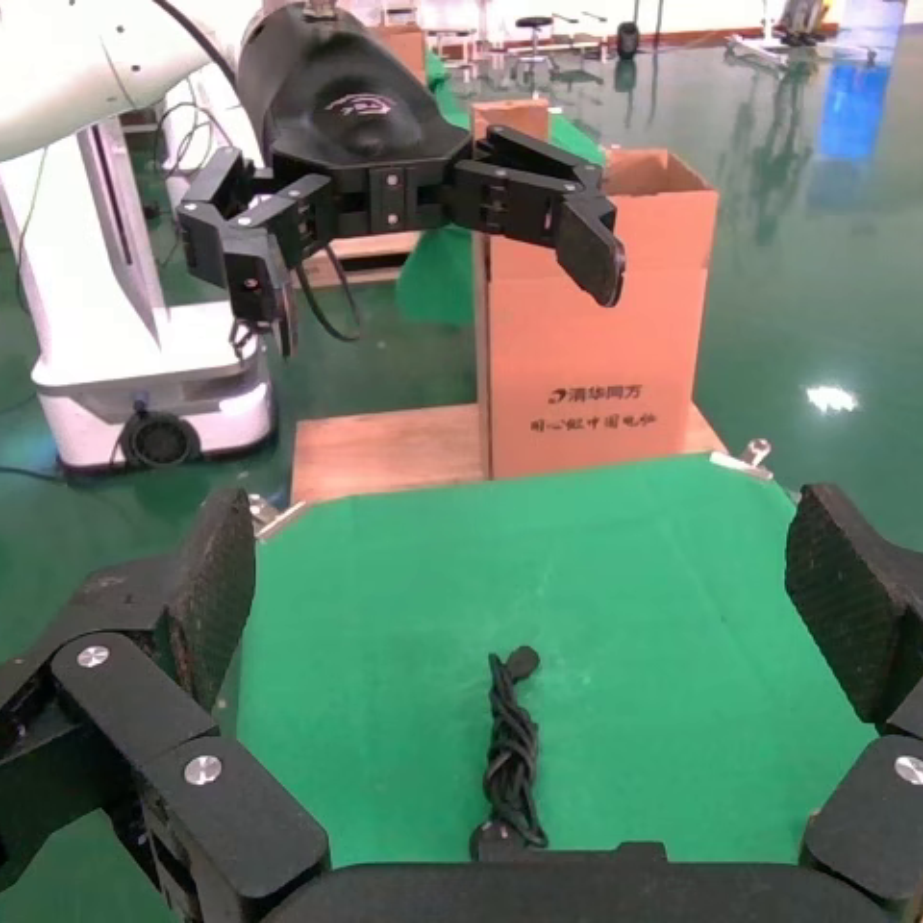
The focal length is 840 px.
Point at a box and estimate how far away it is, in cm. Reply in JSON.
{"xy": [583, 364], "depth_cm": 162.9}
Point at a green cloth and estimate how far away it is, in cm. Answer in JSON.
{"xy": [612, 566], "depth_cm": 85.3}
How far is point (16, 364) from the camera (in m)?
2.95
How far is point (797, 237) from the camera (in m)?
3.16
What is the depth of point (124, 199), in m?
2.09
